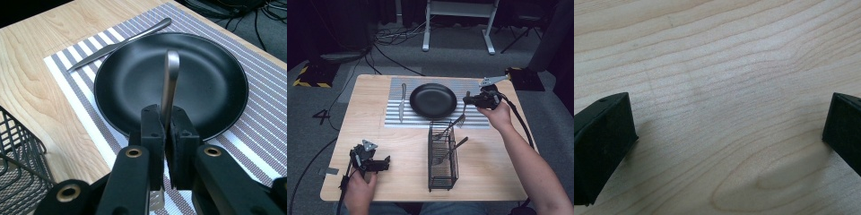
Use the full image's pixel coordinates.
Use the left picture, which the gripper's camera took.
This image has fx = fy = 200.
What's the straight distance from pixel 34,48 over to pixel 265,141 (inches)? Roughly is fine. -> Close to 17 inches.
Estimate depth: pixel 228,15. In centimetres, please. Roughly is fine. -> Depth: 148 centimetres.
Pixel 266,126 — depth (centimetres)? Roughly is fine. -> It's about 25 centimetres away.
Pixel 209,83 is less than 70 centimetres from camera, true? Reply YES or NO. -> YES.
